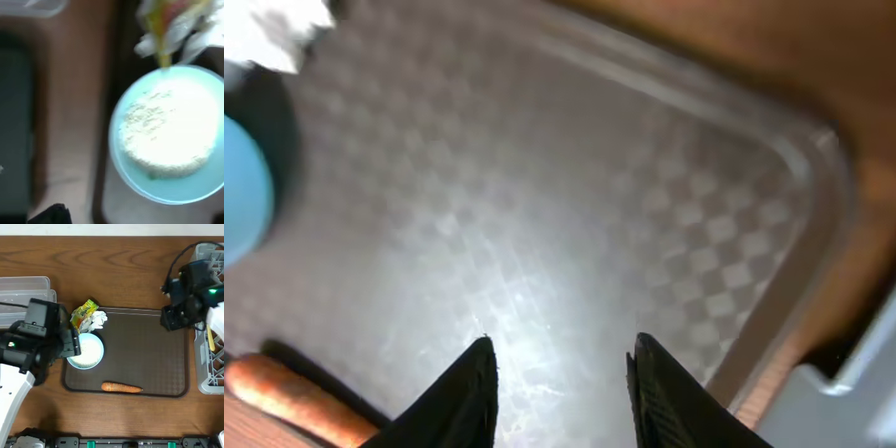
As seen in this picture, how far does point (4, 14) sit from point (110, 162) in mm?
171

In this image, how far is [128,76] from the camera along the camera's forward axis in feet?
0.873

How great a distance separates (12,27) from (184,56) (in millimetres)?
164

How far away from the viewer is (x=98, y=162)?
26.9cm

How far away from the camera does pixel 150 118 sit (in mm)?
249

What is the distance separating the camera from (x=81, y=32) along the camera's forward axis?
0.876 feet

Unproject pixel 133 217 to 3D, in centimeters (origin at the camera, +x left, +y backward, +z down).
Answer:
(-2.3, -26.9, 11.0)

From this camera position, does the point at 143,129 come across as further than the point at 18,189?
No

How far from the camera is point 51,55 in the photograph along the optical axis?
10.55 inches

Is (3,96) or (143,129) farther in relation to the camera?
(3,96)

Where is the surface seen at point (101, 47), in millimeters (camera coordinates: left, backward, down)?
(9, -267, -63)

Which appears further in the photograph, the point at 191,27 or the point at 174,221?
the point at 174,221

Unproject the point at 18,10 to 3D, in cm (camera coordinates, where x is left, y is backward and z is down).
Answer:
(8.5, -26.7, -9.4)

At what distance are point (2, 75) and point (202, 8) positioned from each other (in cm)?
19.3

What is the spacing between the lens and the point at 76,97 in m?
0.268

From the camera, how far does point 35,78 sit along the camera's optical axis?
0.269 meters

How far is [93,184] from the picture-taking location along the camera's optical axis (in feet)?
0.885

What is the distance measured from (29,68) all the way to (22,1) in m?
0.062

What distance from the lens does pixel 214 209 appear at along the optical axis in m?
0.267

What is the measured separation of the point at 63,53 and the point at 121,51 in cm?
5.6
